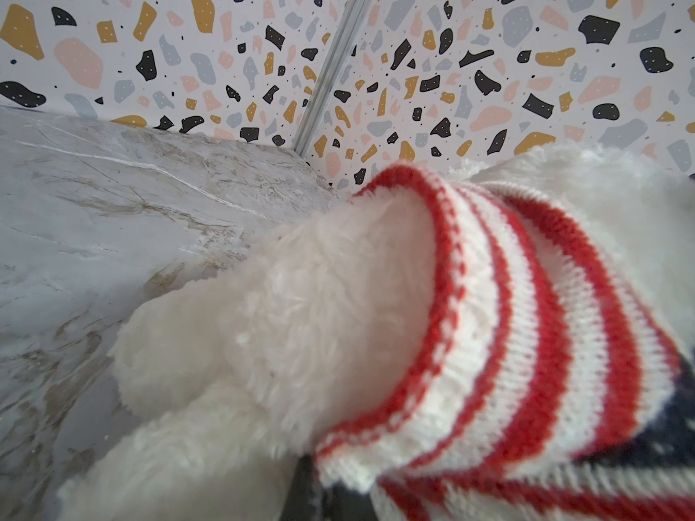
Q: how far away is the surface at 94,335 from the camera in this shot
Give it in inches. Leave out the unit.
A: 8.8
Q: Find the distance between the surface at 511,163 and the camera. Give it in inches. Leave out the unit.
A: 4.3
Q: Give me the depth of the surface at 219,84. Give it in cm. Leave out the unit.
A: 58.5
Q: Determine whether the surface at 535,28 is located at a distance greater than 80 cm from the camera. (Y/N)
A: N
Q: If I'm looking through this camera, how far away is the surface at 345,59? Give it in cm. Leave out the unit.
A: 75.8
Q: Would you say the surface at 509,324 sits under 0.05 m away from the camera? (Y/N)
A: N
